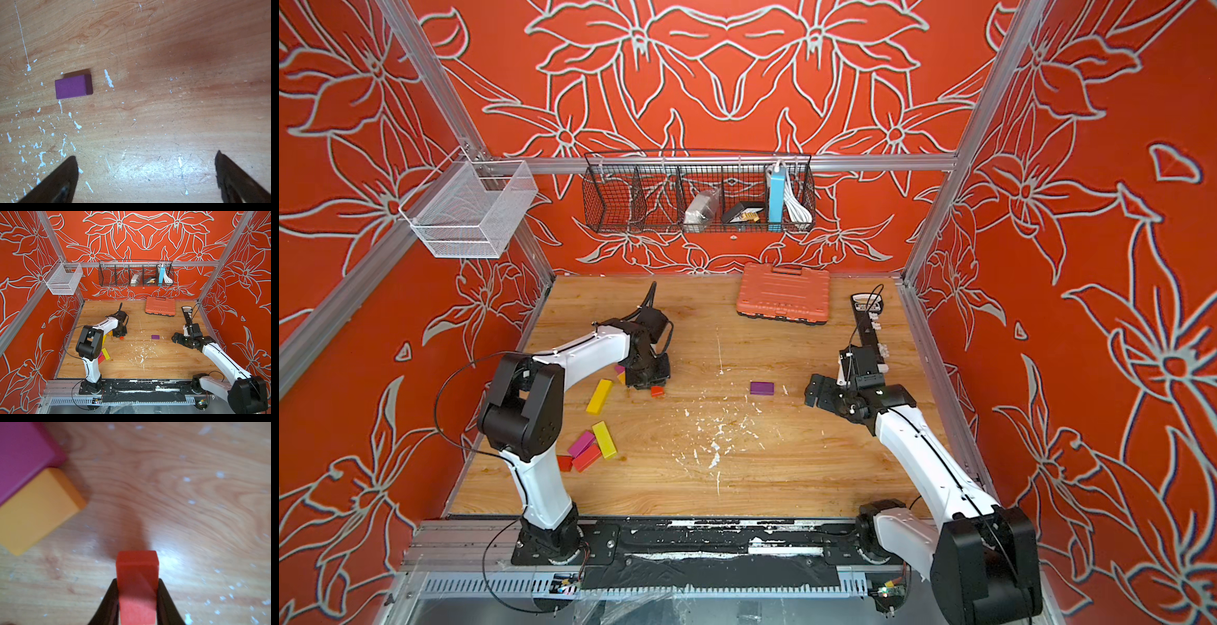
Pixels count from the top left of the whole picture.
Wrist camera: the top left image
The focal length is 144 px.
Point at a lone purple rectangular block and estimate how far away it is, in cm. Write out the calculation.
Location: (74, 87)
Edge pixels: (72, 77), (75, 97)
Apparent size = √((75 − 72)² + (97 − 77)²) = 20 px
Physical size ≈ 2.9 cm
Depth = focal length × physical size / apparent size = 144 × 2.9 / 20 = 20.9 cm
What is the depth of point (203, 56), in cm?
16.8
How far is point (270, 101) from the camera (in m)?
0.146
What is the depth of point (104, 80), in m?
0.214
